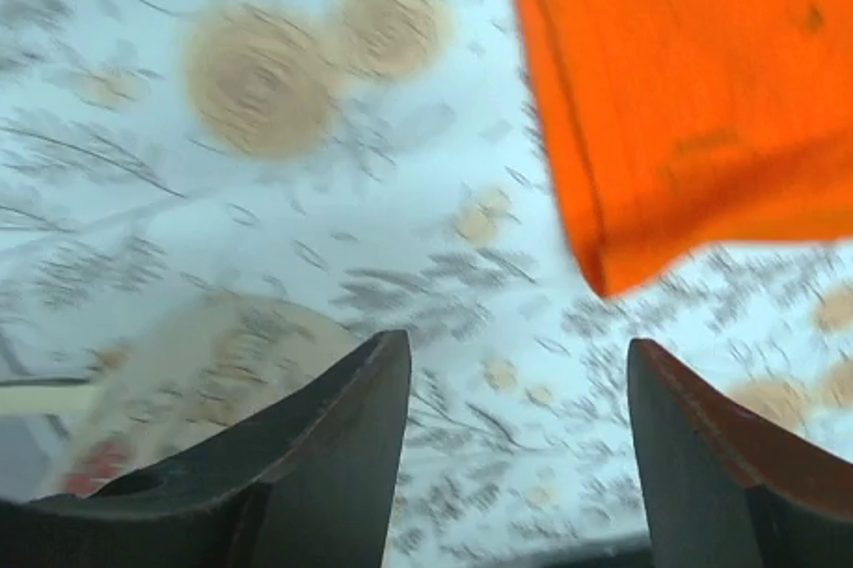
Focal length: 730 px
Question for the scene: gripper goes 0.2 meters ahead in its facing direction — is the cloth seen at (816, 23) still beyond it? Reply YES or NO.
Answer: NO.
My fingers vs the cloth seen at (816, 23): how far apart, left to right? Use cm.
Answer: Around 8.8 centimeters to the right.
